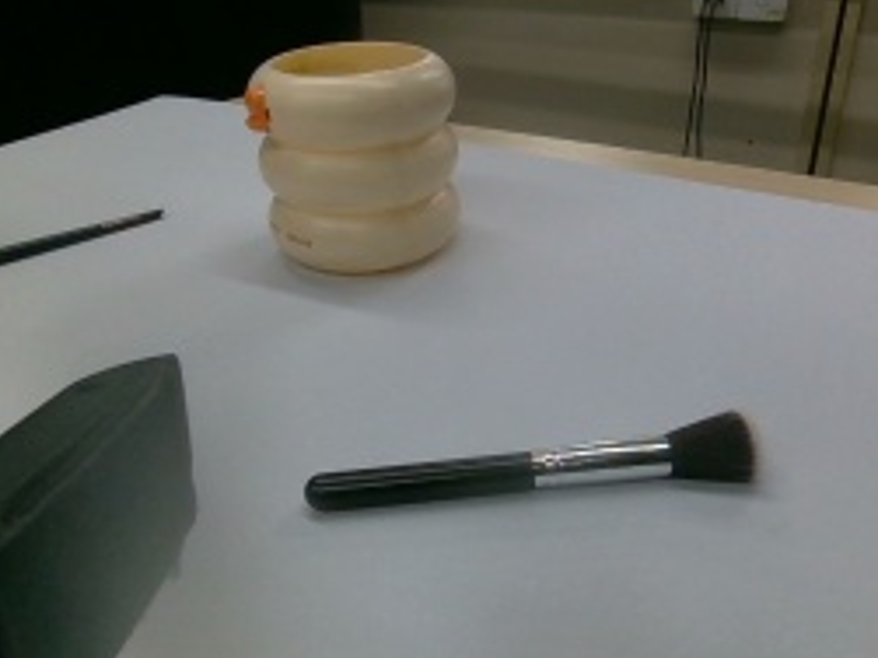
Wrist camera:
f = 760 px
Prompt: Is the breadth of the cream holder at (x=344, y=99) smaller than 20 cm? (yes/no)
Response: Yes.

